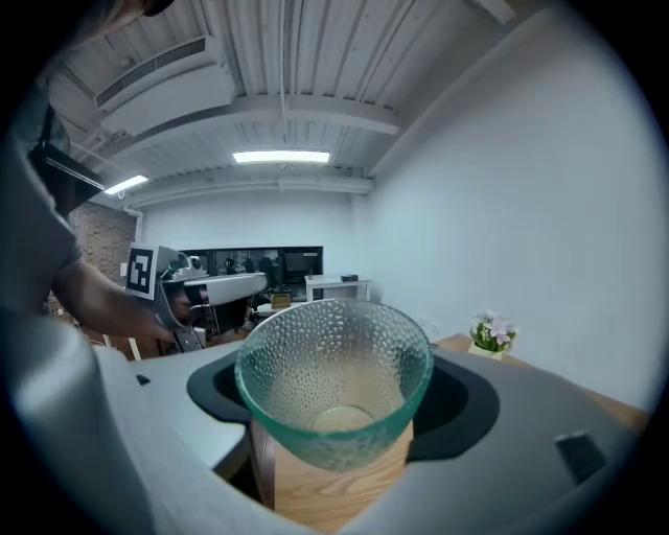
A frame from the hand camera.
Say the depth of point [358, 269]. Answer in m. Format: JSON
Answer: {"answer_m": 3.17}
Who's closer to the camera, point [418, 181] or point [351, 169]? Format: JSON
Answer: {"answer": "point [418, 181]"}
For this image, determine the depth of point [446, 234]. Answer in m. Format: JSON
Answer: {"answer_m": 1.23}
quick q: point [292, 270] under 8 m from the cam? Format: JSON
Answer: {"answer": true}
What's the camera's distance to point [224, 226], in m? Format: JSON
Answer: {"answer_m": 2.93}
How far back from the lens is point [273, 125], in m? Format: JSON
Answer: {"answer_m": 1.67}
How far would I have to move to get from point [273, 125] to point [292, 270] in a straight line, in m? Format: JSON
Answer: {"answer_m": 2.70}
